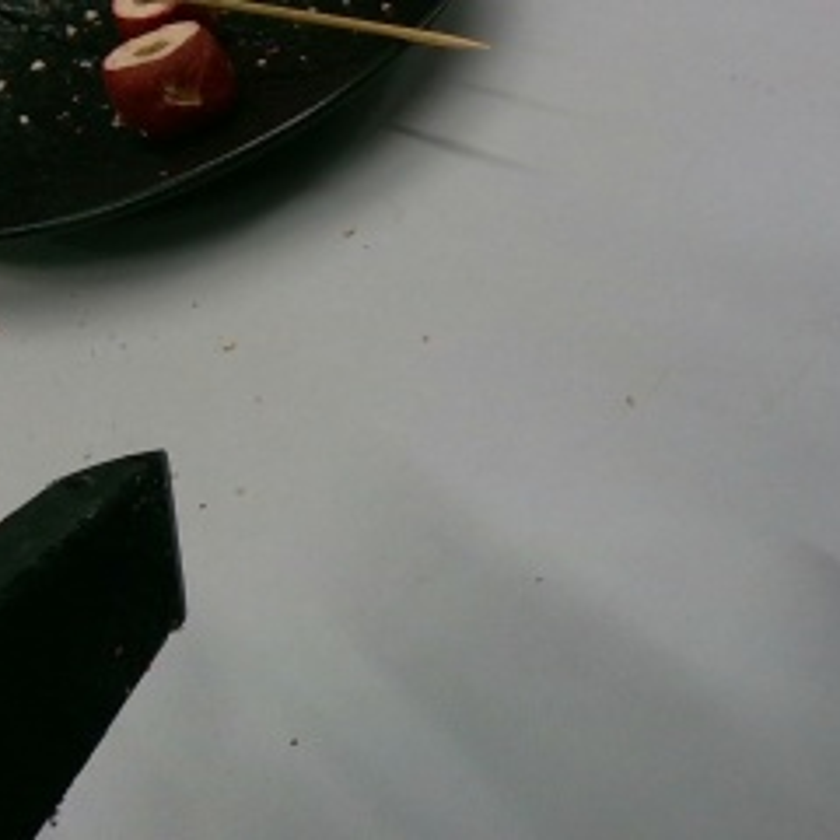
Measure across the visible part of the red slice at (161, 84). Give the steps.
Actual size ≈ 2.9 cm
Edge pixels: (115, 104), (225, 57)
Size in the image = sqrt((225 - 115)^2 + (104 - 57)^2) = 120 px
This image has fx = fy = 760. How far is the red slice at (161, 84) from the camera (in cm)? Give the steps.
Depth = focal length * actual size / size in the image = 760 * 2.9 / 120 = 18.4 cm
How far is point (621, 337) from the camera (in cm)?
14.3
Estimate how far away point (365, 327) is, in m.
0.158
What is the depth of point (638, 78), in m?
0.188
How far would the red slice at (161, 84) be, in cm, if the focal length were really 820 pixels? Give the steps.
Depth = focal length * actual size / size in the image = 820 * 2.9 / 120 = 19.8 cm
